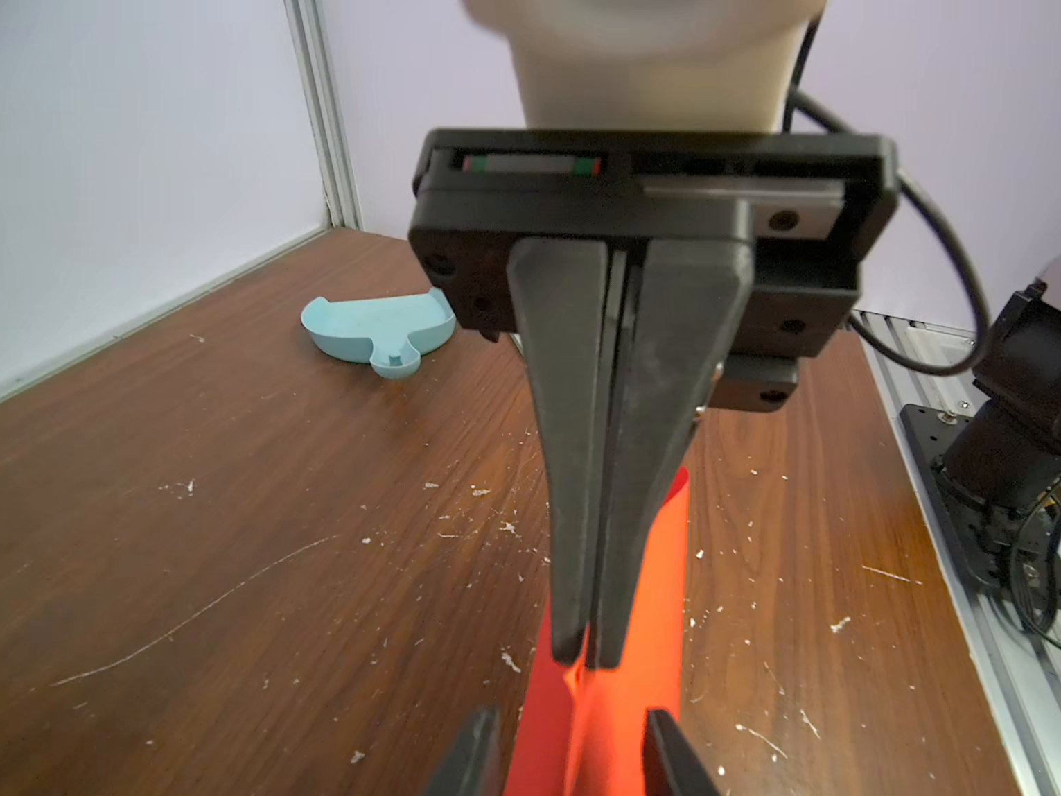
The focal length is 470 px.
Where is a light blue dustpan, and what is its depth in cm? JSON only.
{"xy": [379, 331], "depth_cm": 41.6}
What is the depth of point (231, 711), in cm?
22.3
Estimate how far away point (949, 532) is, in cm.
33.7
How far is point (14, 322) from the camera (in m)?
0.377
